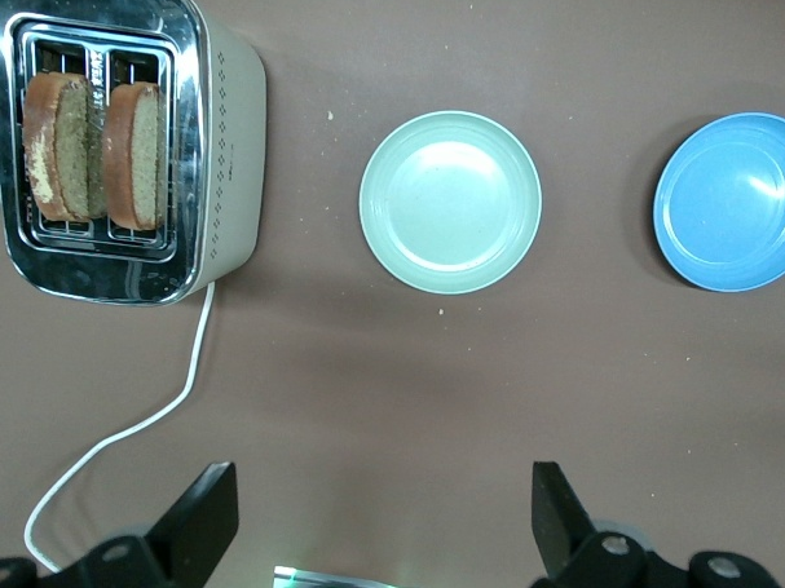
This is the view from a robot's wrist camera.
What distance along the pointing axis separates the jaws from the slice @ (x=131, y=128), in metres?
0.18 m
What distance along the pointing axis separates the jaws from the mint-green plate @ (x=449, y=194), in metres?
0.41 m
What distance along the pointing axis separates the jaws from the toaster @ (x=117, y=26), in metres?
0.21 m
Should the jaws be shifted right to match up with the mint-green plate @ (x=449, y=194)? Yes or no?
yes
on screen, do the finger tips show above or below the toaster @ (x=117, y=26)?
below
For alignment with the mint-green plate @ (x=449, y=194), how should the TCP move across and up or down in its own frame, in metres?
right: 0.04 m, then up: 0.13 m
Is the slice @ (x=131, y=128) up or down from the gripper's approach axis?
up
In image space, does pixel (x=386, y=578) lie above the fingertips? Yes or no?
no
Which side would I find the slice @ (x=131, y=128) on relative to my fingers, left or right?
left
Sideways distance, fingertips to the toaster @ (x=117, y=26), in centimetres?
left: 20 cm
